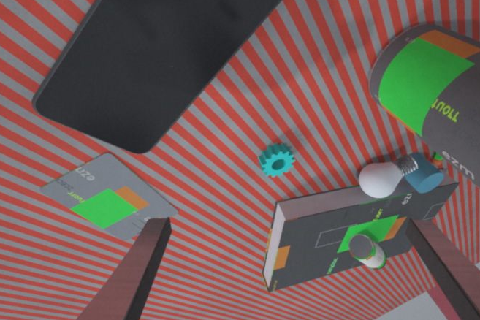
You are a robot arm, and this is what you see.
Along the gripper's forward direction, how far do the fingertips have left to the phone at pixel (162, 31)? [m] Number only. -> 0.076
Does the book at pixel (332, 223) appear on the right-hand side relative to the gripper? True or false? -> True.
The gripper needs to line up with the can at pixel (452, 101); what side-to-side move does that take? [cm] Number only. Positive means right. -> +9.3
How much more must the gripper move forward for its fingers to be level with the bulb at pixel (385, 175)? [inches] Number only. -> 5.7
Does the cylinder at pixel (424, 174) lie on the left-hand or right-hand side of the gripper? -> right
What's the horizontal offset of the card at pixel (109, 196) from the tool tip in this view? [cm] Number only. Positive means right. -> -11.6
